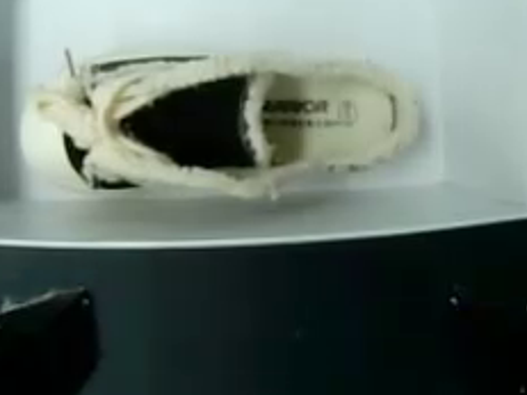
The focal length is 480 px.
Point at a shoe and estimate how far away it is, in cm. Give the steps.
Location: (220, 124)
Edges: (220, 55), (220, 192)
Apparent size = 192 - 55 = 137 px
Physical size ~ 7.5 cm
Depth = focal length * physical size / apparent size = 480 * 7.5 / 137 = 26.3 cm
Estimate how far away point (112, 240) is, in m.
0.21
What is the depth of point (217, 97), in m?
0.28
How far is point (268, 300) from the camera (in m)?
0.34
